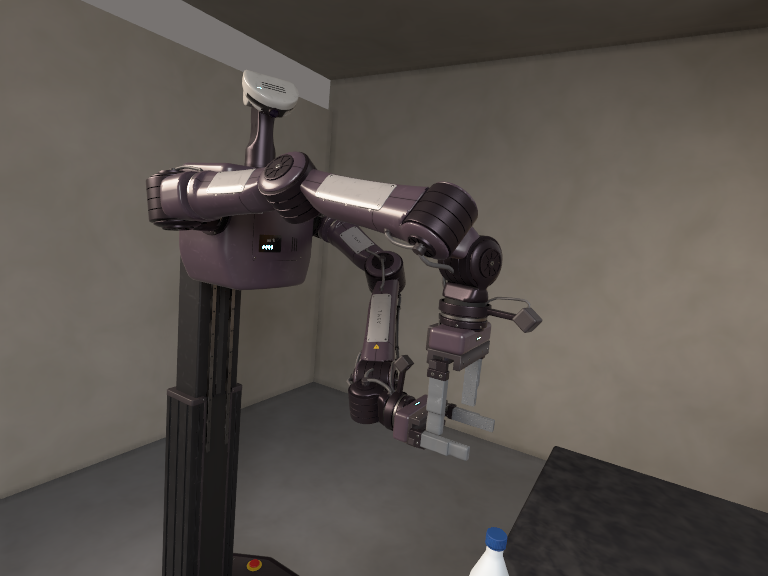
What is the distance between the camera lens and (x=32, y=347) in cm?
203.4

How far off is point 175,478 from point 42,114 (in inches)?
69.65

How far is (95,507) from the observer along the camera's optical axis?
2.021 metres

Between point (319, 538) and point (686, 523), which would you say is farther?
point (319, 538)

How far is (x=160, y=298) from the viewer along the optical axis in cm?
253.5

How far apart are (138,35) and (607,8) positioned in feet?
7.669

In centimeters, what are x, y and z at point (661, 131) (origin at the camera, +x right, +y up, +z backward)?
(153.0, 86.3, -240.4)

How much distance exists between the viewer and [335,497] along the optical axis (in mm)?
2260

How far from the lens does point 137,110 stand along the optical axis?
227.2 centimetres

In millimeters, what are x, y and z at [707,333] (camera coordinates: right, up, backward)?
(1748, -246, -2357)

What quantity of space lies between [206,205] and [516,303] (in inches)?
96.01

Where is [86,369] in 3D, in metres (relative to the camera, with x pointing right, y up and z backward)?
(-1.534, -0.420, -2.249)

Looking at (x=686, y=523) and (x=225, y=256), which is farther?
(x=686, y=523)

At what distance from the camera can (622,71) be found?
2.482 m

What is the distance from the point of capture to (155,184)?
806 millimetres

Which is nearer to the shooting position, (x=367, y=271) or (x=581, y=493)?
(x=367, y=271)

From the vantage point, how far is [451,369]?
3.161 meters

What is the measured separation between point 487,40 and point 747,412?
2.498 meters

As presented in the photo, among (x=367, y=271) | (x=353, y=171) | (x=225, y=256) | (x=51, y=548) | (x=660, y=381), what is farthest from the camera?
(x=353, y=171)

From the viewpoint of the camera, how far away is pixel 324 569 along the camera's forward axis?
1.784 meters

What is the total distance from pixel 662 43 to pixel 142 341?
3.323 m

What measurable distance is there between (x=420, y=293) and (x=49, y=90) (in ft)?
7.811

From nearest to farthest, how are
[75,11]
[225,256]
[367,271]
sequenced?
[225,256], [367,271], [75,11]
